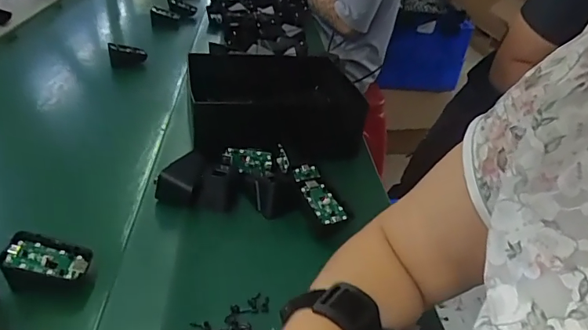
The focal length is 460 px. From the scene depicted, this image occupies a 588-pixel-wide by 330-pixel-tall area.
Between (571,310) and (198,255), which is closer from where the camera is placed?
(571,310)

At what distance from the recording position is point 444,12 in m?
1.507

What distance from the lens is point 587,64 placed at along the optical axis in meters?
0.209

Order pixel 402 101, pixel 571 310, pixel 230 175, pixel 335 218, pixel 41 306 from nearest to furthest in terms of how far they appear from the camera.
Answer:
pixel 571 310
pixel 41 306
pixel 335 218
pixel 230 175
pixel 402 101

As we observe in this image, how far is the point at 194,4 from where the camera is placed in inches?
46.86

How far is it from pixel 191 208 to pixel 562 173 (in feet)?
1.251

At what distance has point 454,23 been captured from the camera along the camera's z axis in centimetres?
152.9

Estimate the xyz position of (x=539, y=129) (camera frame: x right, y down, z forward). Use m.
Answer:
(0.115, -0.017, 0.216)

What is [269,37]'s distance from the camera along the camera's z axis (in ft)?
3.110

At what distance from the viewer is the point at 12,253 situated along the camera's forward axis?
1.270 ft

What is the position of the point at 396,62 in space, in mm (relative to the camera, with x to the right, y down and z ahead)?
(342, -344, 1538)

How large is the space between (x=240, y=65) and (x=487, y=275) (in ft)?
1.773

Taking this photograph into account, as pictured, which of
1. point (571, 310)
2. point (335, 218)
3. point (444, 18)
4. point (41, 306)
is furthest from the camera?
point (444, 18)

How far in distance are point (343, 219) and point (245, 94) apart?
317 mm

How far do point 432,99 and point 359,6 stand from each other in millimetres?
779

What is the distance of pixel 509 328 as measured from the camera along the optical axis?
0.669 feet

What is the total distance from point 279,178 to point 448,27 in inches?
48.50

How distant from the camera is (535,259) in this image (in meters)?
0.208

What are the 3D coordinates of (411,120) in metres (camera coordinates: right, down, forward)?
(0.454, -0.173, 1.781)

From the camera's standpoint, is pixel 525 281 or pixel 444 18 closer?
pixel 525 281

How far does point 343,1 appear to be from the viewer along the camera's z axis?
1.113 m

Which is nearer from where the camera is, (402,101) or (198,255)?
(198,255)

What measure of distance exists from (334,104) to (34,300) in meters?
0.437
